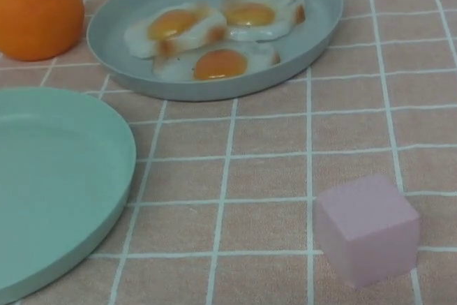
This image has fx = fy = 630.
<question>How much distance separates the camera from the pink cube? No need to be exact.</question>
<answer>0.27 meters from the camera.</answer>
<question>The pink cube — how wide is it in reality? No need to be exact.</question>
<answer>0.05 meters</answer>
